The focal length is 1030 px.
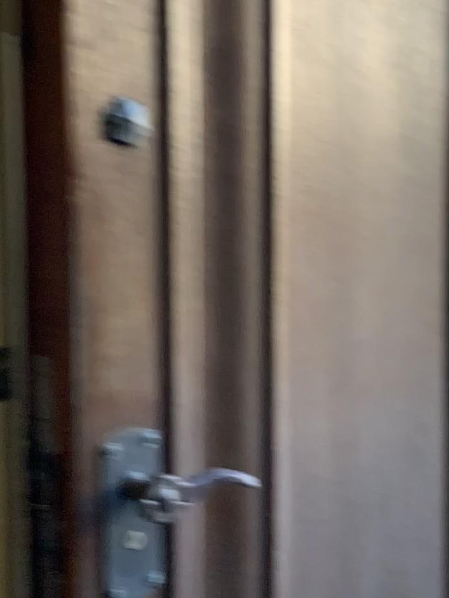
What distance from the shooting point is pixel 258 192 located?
1.41m

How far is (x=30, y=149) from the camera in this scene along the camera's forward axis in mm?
1307

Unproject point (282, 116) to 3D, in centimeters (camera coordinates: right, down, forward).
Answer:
(8, -25, 141)

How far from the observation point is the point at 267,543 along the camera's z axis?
1.50 meters

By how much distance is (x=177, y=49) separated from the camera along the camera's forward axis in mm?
1316

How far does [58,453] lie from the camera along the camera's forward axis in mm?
1304

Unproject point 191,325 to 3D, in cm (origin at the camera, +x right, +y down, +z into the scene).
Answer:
(-4, 3, 138)

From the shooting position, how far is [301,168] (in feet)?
4.82

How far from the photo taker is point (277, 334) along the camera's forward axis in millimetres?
1454

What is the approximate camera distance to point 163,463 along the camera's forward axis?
137 centimetres

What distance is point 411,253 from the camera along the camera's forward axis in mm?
1674

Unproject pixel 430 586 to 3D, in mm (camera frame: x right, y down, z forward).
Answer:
(356, 498, 1804)
